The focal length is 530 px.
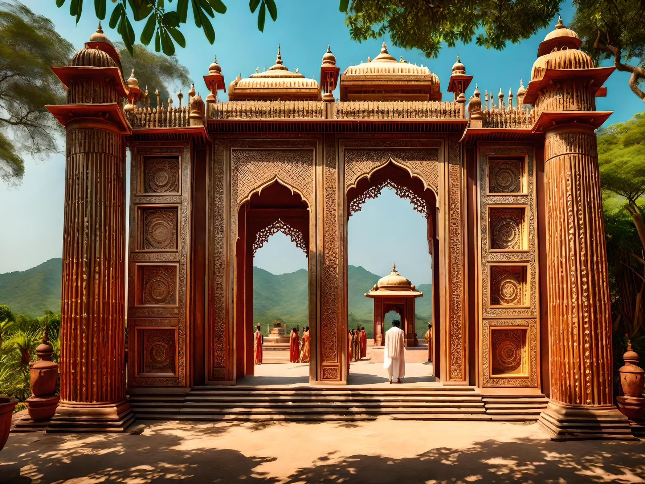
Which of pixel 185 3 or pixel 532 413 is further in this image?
pixel 532 413

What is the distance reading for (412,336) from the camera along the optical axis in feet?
64.4

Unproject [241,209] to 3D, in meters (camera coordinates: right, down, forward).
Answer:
(-1.42, -0.57, 9.24)

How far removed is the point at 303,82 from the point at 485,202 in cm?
411

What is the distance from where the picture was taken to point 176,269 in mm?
8303

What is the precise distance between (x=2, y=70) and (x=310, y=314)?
17.6 meters

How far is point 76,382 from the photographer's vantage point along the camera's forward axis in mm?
7150

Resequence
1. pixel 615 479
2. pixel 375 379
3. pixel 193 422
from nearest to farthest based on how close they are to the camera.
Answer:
1. pixel 615 479
2. pixel 193 422
3. pixel 375 379

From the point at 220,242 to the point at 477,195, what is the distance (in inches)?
165

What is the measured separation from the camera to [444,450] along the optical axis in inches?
245

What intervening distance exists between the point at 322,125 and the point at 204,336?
3.91 metres

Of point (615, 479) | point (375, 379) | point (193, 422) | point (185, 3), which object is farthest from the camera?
point (375, 379)

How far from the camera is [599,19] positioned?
40.1ft

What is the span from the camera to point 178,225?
8.36m

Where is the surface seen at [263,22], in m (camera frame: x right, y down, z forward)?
(-0.32, -1.18, 2.83)

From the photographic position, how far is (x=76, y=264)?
7269 mm

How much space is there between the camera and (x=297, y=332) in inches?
526

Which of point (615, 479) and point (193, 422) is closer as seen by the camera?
point (615, 479)

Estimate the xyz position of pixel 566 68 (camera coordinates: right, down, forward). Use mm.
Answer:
(3481, -2488, 7664)

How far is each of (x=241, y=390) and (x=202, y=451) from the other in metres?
2.16

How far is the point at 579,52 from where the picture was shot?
25.2 feet

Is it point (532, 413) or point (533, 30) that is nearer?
point (532, 413)

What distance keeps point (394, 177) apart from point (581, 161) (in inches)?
126
